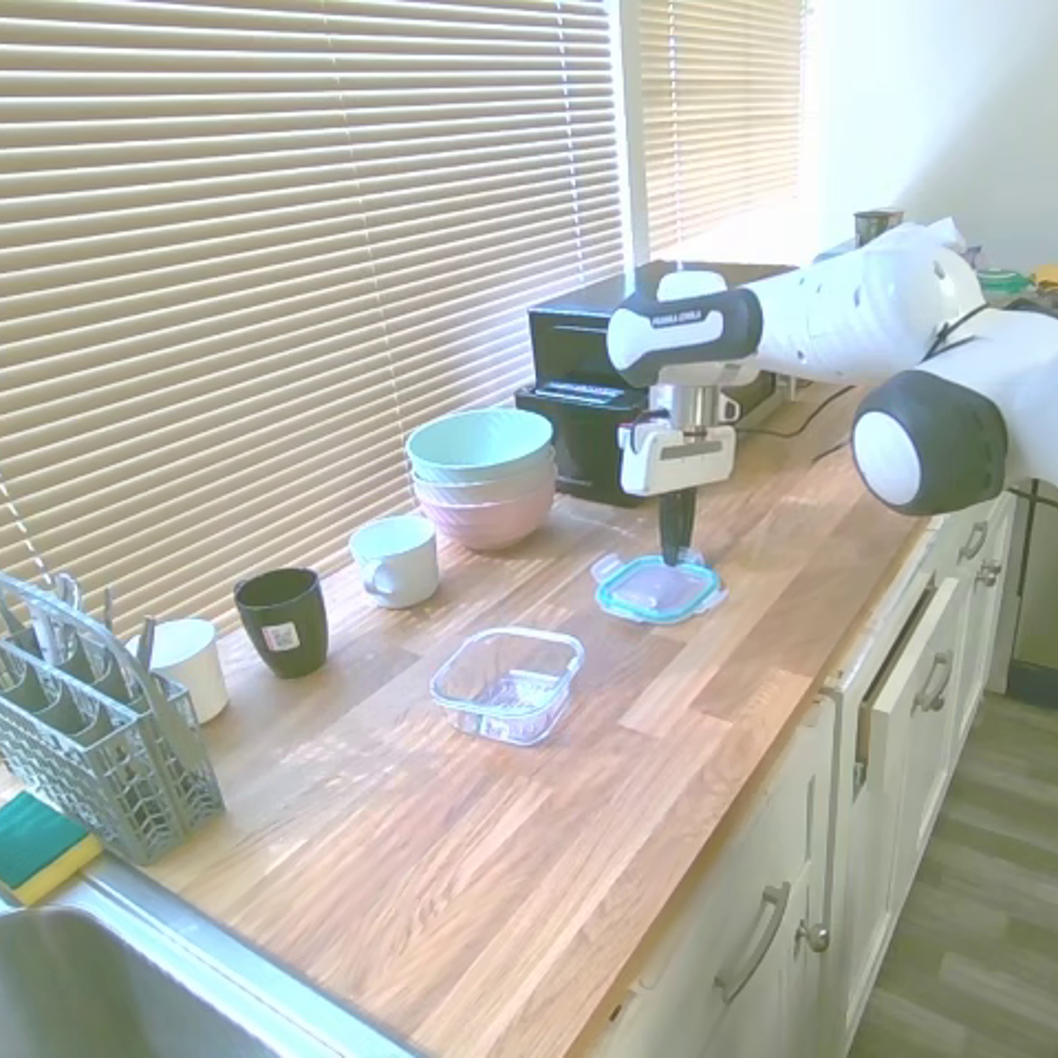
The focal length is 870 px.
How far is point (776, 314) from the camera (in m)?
0.729
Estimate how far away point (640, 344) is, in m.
0.868
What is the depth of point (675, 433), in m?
1.017
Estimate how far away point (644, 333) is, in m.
0.861
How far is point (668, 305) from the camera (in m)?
0.829
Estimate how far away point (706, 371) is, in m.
0.913
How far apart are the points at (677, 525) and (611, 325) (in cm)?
27.4
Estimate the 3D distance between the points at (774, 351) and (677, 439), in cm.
29.5
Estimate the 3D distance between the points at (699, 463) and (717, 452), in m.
0.040
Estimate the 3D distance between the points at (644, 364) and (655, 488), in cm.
17.8
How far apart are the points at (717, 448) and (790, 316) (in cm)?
38.6
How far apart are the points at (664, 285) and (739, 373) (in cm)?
15.1
